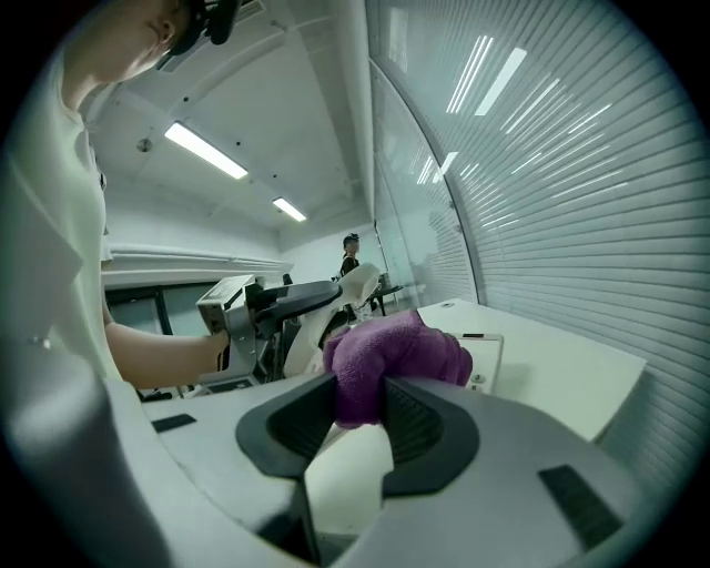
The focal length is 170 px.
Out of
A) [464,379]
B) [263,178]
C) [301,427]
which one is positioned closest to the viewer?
[301,427]

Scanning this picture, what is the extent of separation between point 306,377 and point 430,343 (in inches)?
3.11

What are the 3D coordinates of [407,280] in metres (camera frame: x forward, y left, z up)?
(2.079, -0.648, 0.099)

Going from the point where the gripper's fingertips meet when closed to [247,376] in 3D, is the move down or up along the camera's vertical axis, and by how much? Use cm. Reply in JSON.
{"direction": "down", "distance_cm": 1.9}

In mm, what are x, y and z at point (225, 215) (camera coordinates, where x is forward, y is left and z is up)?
(3017, 2935, 1618)

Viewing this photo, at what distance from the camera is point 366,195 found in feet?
13.116

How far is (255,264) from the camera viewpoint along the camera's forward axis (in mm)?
3533

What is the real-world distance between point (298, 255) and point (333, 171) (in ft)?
8.669

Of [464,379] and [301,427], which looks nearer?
[301,427]

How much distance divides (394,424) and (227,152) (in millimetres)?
3363

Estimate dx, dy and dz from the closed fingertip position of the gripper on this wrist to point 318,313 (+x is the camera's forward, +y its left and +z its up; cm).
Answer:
(8.4, 3.7, 2.3)

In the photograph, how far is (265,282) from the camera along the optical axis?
14.099 ft

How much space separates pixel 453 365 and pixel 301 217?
4.448 m

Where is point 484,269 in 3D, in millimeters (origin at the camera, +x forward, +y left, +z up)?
(557, -494, 73)

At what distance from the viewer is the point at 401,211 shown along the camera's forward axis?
148.3 cm

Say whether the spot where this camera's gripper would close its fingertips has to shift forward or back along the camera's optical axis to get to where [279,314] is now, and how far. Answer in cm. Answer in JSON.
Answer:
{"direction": "forward", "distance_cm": 7.1}

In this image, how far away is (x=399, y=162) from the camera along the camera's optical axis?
104.9 cm

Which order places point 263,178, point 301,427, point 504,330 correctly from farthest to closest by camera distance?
1. point 263,178
2. point 504,330
3. point 301,427

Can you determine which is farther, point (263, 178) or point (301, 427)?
point (263, 178)

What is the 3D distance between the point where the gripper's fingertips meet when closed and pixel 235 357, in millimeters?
104

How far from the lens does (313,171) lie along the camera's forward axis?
3088mm

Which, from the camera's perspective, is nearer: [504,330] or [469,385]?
[469,385]

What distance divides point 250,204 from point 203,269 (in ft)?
6.139

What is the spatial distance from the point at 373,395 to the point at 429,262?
1.175 m

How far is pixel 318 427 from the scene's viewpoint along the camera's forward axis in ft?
0.252

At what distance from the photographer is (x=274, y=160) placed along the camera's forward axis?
7.988 ft

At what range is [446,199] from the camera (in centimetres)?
64.5
